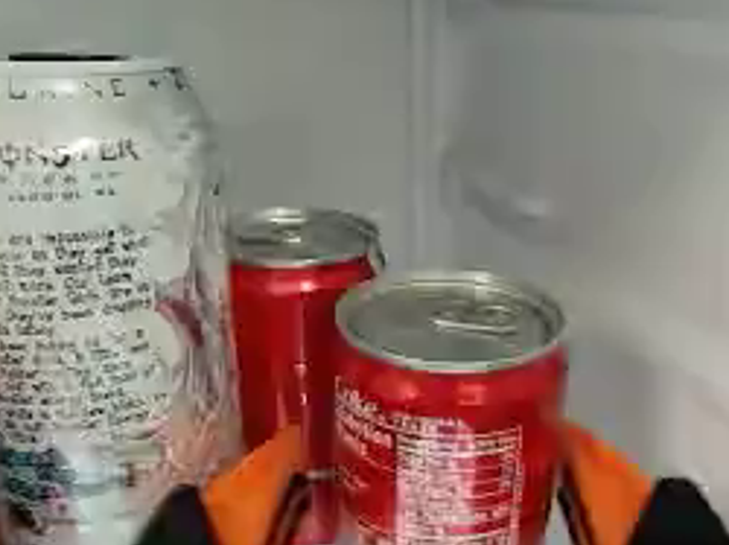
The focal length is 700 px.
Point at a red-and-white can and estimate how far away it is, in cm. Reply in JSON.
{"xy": [453, 359], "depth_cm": 14.8}
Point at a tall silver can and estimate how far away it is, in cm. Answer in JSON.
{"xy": [65, 170], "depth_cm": 12.1}
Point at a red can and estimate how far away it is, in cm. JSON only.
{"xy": [298, 292], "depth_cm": 18.2}
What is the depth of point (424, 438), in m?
0.15
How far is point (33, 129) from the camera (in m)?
0.12
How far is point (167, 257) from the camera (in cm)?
13.5
